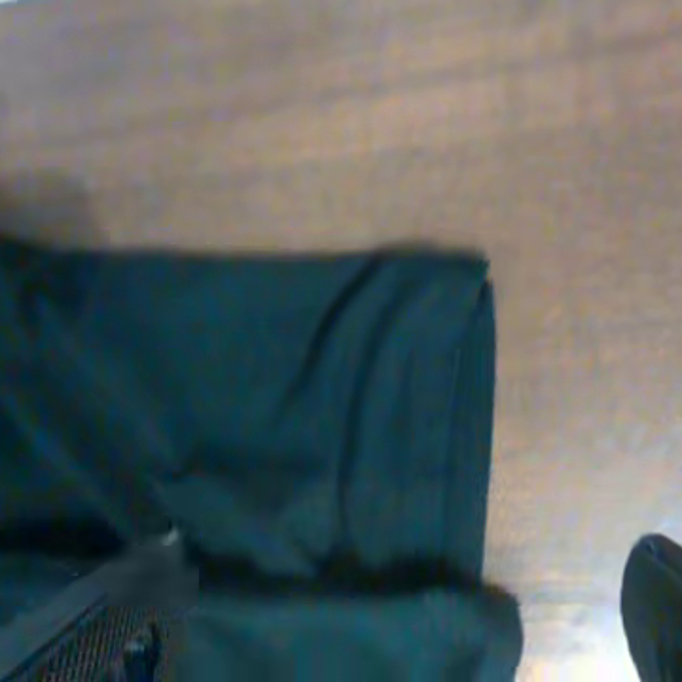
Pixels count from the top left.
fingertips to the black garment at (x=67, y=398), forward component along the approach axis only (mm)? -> 254 mm along the approach axis.
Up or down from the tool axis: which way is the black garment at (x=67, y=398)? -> It's down.
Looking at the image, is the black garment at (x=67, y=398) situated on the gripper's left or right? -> For the black garment at (x=67, y=398), it's left.
